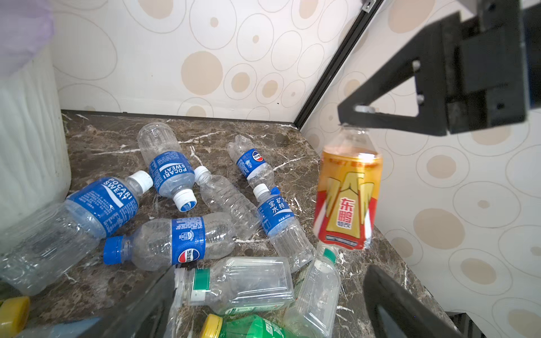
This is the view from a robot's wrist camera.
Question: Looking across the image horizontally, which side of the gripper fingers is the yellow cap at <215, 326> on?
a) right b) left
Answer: b

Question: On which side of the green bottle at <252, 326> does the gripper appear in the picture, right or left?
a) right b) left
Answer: a

